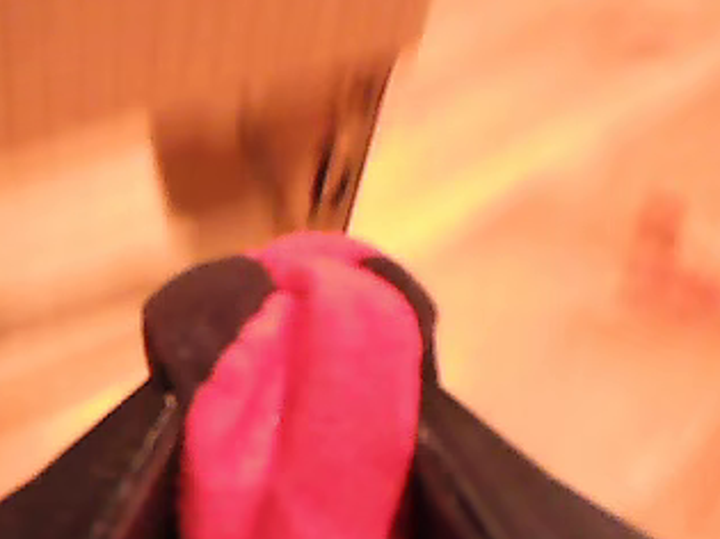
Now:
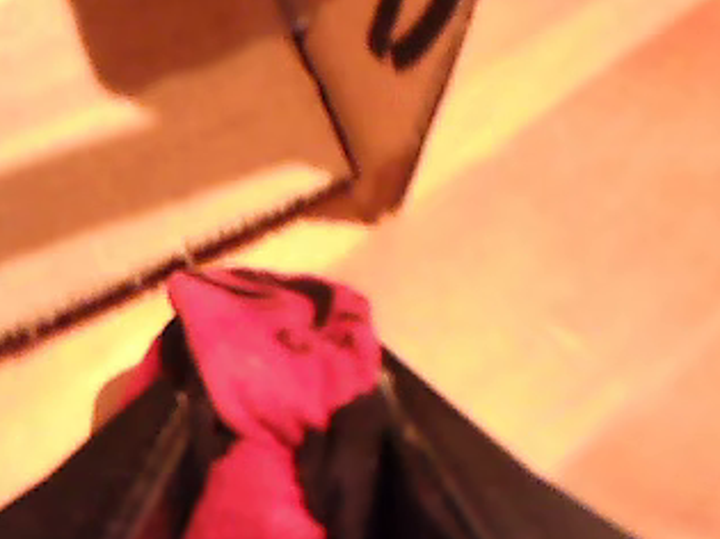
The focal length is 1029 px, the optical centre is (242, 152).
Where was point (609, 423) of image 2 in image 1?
hidden
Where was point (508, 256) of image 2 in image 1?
hidden
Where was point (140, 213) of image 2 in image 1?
hidden
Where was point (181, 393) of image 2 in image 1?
on the gripper
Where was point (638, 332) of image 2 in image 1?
hidden
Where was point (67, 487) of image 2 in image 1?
on the gripper
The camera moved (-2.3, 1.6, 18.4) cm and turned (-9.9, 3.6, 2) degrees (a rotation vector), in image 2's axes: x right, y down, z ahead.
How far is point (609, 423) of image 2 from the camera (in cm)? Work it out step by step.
Match in image 1: hidden, so can't triangulate
Depth by eye ~ 15.9 cm
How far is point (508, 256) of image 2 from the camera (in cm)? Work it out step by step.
Match in image 1: hidden, so can't triangulate
Depth by eye ~ 17.7 cm
